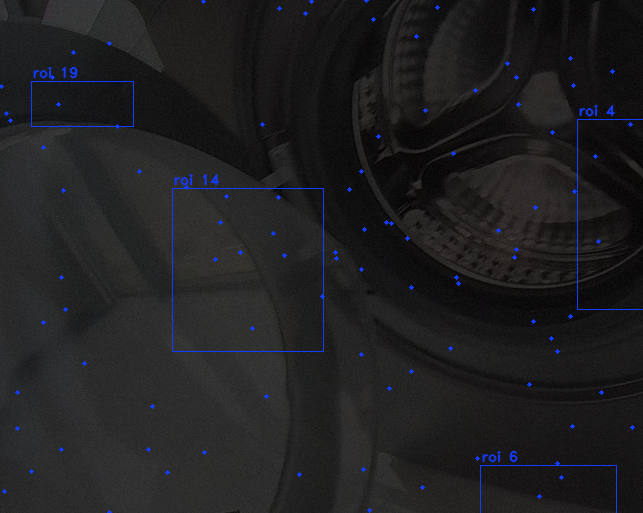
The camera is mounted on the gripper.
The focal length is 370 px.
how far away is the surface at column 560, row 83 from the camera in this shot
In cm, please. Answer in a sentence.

From the lens, the surface at column 560, row 83 is about 39.1 cm away.

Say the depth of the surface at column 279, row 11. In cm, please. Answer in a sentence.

The surface at column 279, row 11 is at a depth of 27.2 cm.

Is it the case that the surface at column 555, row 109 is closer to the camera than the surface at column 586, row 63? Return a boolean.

False

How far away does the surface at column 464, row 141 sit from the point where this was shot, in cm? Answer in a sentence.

Along the camera's viewing axis, the surface at column 464, row 141 is 52.6 cm out.

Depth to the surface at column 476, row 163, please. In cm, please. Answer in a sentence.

The surface at column 476, row 163 lies at roughly 52.7 cm from the camera.

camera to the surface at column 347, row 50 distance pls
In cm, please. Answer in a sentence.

The estimated depth of the surface at column 347, row 50 from the camera is 26.9 cm.

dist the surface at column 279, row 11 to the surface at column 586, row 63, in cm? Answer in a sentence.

distance from the surface at column 279, row 11 to the surface at column 586, row 63 is roughly 35.1 cm

